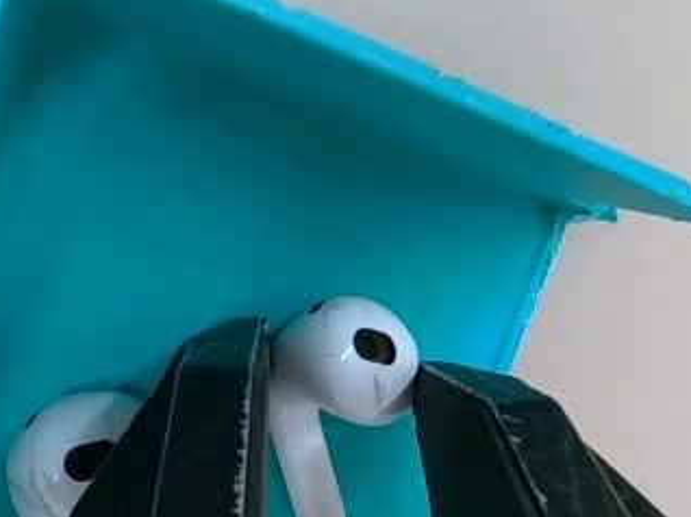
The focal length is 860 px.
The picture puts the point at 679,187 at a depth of 9 centimetres.
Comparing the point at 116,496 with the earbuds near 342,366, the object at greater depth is the earbuds near 342,366.
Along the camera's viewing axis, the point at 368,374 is 10 centimetres out.
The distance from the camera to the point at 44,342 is 10 centimetres.
